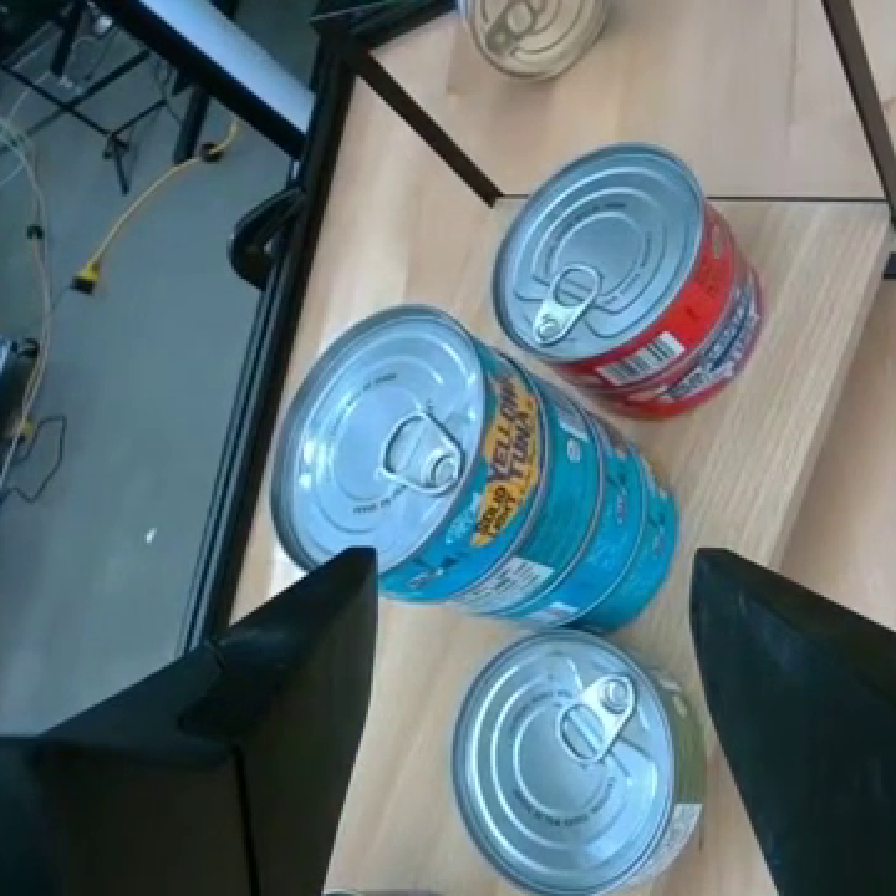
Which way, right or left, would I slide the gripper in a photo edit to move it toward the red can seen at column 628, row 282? right
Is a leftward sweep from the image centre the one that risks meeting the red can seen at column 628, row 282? no
